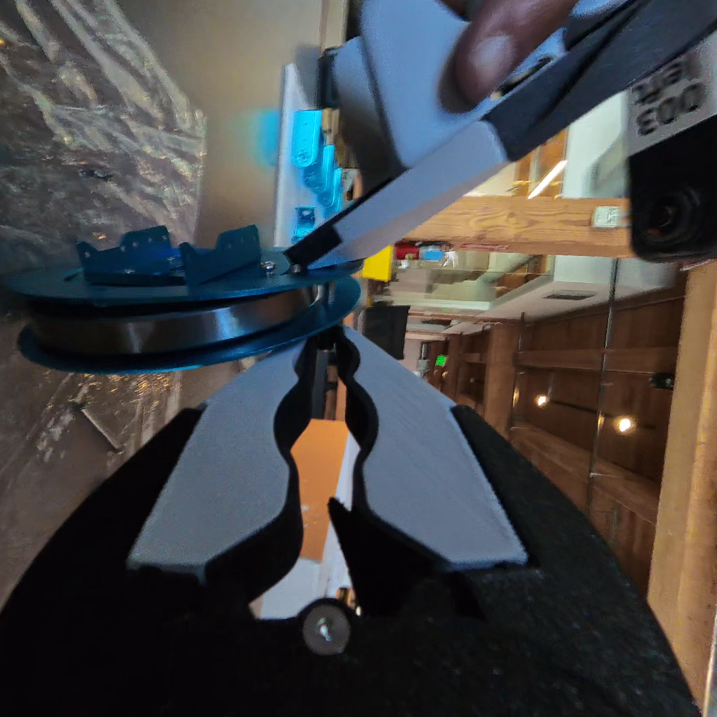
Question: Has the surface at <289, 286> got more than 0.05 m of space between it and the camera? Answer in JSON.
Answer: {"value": true}

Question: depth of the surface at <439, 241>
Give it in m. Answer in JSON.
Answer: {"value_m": 2.79}

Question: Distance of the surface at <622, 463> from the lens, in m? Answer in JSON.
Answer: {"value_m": 4.49}

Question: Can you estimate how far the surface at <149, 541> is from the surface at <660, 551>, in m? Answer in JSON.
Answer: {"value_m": 3.61}

